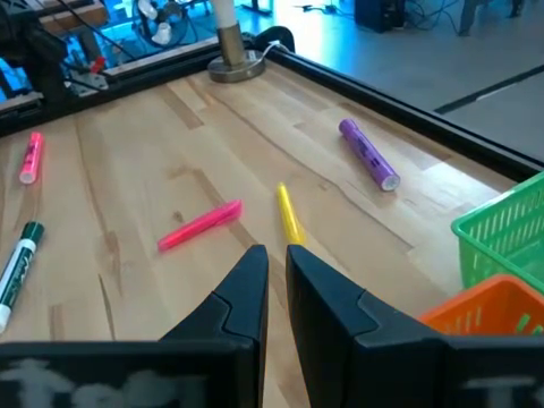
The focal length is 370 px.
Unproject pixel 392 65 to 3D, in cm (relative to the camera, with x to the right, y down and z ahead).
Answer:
(89.4, -103.3, 279.0)

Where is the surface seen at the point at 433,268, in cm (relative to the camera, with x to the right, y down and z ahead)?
(11.8, 4.7, 27.8)

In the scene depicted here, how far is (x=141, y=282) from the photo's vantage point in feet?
0.973

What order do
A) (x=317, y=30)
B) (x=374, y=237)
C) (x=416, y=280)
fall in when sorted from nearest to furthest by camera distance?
(x=416, y=280), (x=374, y=237), (x=317, y=30)

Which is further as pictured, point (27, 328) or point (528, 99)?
point (528, 99)

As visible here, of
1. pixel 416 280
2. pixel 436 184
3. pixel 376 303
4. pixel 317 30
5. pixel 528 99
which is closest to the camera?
pixel 376 303

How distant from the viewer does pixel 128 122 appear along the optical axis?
535 millimetres

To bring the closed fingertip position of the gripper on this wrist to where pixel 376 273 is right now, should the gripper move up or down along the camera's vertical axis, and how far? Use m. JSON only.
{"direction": "down", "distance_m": 0.034}

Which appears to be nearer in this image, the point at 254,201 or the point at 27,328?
the point at 27,328

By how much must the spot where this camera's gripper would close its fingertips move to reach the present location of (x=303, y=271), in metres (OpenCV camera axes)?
(0.004, -0.002, -0.021)

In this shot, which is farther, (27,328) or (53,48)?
(53,48)

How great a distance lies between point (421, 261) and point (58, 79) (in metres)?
0.588

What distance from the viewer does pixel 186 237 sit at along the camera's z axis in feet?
1.075

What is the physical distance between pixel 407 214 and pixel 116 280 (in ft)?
0.829

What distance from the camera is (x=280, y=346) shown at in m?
0.243

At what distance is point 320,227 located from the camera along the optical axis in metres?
0.324

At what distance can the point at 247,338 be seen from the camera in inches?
2.26

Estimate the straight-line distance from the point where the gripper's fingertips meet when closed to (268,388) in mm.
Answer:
147

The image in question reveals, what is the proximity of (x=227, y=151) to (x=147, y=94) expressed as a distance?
0.265 meters

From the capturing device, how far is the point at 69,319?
0.275 m

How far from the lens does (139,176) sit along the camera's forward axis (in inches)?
16.55

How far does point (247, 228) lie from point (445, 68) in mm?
2774

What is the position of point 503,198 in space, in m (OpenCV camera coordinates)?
(0.147, -0.003, 0.243)

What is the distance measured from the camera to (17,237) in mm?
358

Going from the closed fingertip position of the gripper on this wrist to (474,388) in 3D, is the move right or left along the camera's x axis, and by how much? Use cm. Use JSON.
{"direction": "right", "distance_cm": 1.7}

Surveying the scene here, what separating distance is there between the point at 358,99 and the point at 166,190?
0.906 ft

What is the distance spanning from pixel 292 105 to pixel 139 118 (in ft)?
0.756
